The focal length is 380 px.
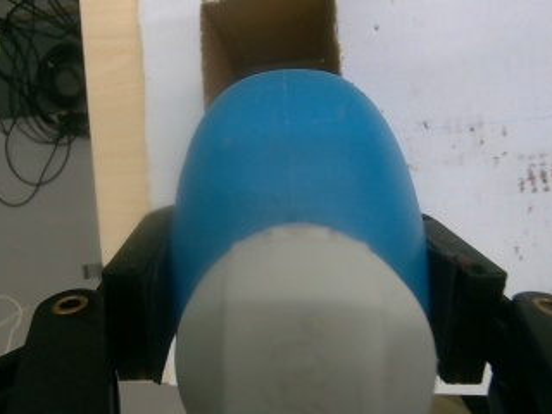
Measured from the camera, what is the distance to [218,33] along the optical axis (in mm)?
319

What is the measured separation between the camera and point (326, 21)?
0.939 feet

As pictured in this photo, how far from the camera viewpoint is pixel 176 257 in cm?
8.0

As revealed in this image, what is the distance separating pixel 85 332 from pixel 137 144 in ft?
1.50

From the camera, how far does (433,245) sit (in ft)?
0.28

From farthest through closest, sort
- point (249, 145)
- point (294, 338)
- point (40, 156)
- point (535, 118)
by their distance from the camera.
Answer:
point (40, 156)
point (535, 118)
point (249, 145)
point (294, 338)

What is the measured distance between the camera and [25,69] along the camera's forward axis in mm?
1156

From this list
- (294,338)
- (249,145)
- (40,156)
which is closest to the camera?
(294,338)

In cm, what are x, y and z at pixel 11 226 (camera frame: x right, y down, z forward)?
(-94.9, 7.1, 126.8)

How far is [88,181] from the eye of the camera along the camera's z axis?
47.90 inches

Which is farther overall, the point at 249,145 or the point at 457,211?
the point at 457,211

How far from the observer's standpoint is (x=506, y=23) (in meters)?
0.41

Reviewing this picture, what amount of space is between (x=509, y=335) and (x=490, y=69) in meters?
0.42

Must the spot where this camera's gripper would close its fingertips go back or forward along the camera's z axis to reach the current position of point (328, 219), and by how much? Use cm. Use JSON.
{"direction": "back", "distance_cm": 4.3}

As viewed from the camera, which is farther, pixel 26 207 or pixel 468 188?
pixel 26 207

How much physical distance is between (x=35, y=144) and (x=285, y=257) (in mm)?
1453

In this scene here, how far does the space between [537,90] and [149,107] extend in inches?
17.05

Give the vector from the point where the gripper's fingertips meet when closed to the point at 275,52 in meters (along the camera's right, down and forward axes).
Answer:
(-0.003, -0.168, 0.276)

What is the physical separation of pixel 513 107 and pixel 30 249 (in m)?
1.43

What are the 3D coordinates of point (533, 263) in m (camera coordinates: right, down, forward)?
(0.273, 0.060, 0.417)

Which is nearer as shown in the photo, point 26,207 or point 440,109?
point 440,109

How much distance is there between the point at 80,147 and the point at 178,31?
0.93m

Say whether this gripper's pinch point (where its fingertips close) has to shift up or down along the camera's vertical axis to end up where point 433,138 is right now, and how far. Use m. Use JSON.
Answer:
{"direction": "up", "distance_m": 0.082}

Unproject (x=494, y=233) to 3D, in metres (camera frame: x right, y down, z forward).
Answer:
(0.234, 0.029, 0.419)

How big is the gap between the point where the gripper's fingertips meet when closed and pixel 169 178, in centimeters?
37.7

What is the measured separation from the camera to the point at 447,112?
1.367 feet

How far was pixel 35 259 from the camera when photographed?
4.145 ft
